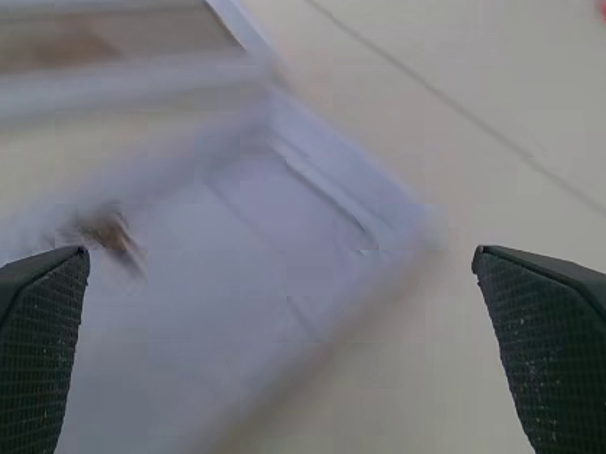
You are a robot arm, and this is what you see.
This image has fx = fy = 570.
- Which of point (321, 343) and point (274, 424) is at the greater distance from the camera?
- point (321, 343)
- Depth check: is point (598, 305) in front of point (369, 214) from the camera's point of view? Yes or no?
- yes
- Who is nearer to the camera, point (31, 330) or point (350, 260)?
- point (31, 330)
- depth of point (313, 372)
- 7.4 inches
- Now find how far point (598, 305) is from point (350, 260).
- 6.1 inches
